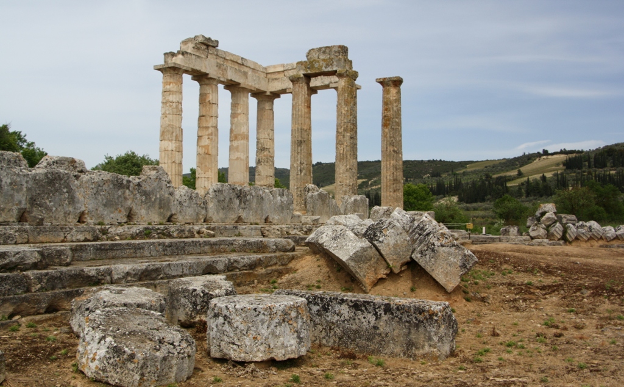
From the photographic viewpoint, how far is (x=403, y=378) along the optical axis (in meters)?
5.41

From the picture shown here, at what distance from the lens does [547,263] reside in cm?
1157

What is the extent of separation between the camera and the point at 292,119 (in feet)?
70.0

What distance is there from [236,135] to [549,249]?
1382 cm

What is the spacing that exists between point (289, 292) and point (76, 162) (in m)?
5.13

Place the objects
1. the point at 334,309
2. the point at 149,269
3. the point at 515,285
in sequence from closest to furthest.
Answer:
the point at 334,309
the point at 149,269
the point at 515,285

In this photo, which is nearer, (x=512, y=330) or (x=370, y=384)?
(x=370, y=384)

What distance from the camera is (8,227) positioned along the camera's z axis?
8305mm

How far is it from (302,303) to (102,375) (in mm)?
1915

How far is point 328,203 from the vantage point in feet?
58.1

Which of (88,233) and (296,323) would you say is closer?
(296,323)

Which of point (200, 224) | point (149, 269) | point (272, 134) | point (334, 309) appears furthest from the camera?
point (272, 134)

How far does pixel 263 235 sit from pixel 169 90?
35.4 ft

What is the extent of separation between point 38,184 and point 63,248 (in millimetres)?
1913

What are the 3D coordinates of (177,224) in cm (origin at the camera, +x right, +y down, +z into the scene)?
(-251, 57, 1129)

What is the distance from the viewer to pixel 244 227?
1229 centimetres

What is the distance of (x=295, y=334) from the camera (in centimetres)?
562

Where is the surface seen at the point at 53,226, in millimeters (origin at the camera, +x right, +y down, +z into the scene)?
(-3789, 486, 8906)

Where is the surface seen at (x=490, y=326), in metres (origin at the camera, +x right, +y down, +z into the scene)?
(2.27, 1.69, 7.71)

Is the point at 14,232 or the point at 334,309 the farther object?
the point at 14,232

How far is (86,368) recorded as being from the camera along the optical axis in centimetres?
491

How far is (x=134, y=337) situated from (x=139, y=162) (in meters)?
43.2

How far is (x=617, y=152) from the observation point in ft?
249
